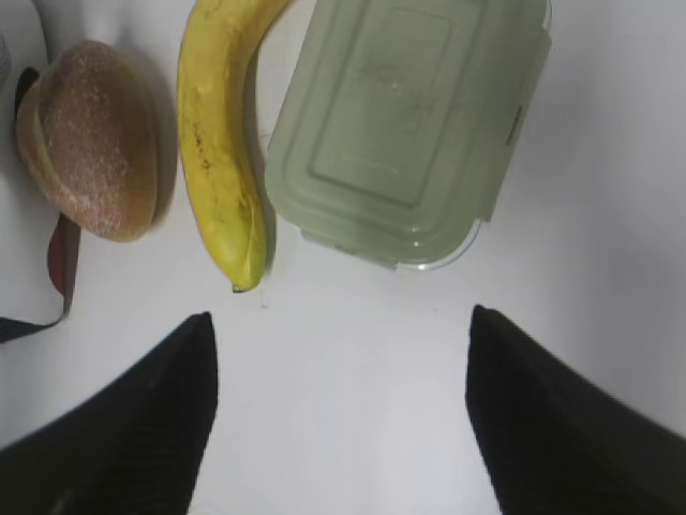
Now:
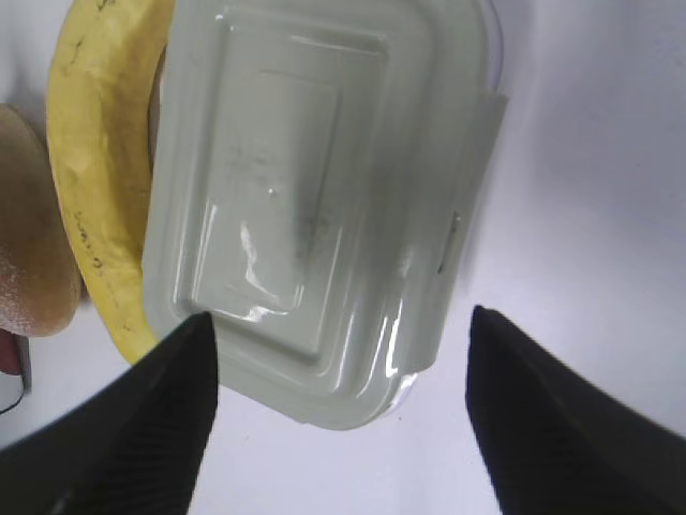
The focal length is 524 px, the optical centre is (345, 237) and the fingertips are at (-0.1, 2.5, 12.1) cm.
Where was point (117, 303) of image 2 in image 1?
[216, 198]
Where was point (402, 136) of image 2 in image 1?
[491, 51]
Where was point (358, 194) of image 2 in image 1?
[458, 89]
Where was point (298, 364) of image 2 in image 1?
[398, 209]
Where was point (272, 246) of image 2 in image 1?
[388, 125]
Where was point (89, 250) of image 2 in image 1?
[201, 153]
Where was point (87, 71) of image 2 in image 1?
[225, 17]
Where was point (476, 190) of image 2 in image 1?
[529, 97]
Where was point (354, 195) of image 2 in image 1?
[454, 89]
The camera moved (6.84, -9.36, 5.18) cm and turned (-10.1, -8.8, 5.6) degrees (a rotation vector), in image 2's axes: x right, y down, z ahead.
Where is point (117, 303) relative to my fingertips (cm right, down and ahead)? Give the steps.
In image 1: (216, 198)
Lens distortion: small
Without the rotation = (216, 198) rotated by (10.1, 8.8, -5.6) degrees = (289, 114)
Disparity in y = 114 - 303 = -189 px
Pixels from centre = 114 - 237 = -123 px
Depth = (focal length * move down - pixels from centre * move ahead) / disparity = (524 * (-9.36) - (-123) * 5.18) / (-189) = (-4904.64 - (-637.14)) / (-189) = -4267.5 / (-189) = 22.6 cm
Right of the camera = (x - centre x) * depth / focal length = (117 - 345) * 22.6 / 524 = -9.8 cm
Down from the camera = (y - centre y) * depth / focal length = (303 - 237) * 22.6 / 524 = 2.8 cm
From the fingertips = (right, down, depth) - fingertips = (-9.8, 2.8, 22.6) - (-0.1, 2.5, 12.1) = (-9.7, 0.3, 10.5) cm
Would the fingertips close on that exact spot? no
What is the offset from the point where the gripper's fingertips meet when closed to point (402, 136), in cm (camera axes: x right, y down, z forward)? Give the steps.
In image 1: (491, 51)
Lens distortion: small
Without the rotation = (491, 51) rotated by (10.1, 8.8, -5.6) degrees = (573, -96)
Disparity in y = -96 - 136 = -232 px
Pixels from centre = -96 - 237 = -333 px
Depth = (focal length * move down - pixels from centre * move ahead) / disparity = (524 * (-9.36) - (-333) * 5.18) / (-232) = (-4904.64 - (-1724.94)) / (-232) = -3179.7 / (-232) = 13.7 cm
Right of the camera = (x - centre x) * depth / focal length = (402 - 345) * 13.7 / 524 = 1.5 cm
Down from the camera = (y - centre y) * depth / focal length = (136 - 237) * 13.7 / 524 = -2.6 cm
From the fingertips = (right, down, depth) - fingertips = (1.5, -2.6, 13.7) - (-0.1, 2.5, 12.1) = (1.6, -5.1, 1.6) cm
Would the fingertips close on that exact spot? no
